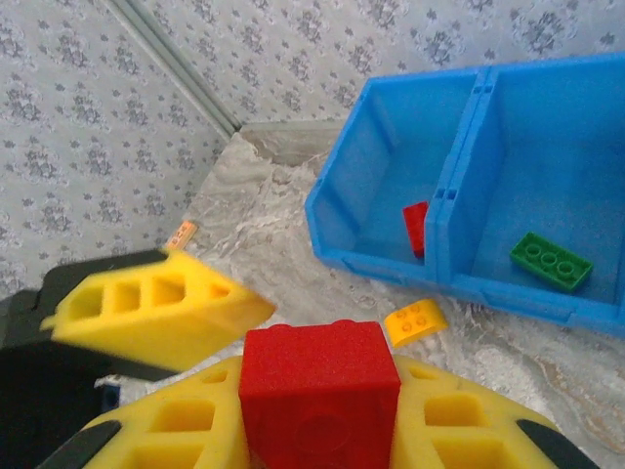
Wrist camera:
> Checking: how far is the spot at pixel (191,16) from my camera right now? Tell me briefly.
Seen from the camera, the spot at pixel (191,16) lies at a depth of 62.1 centimeters.
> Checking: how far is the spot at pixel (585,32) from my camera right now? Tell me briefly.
Seen from the camera, the spot at pixel (585,32) lies at a depth of 40.1 centimeters.
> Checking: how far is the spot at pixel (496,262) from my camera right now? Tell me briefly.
Seen from the camera, the spot at pixel (496,262) lies at a depth of 40.8 centimeters.
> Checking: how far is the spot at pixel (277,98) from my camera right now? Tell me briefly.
Seen from the camera, the spot at pixel (277,98) lies at a depth of 71.2 centimeters.
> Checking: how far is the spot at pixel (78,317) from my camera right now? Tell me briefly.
Seen from the camera, the spot at pixel (78,317) lies at a depth of 11.6 centimeters.
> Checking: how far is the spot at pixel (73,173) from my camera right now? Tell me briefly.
Seen from the camera, the spot at pixel (73,173) lies at a depth of 62.4 centimeters.
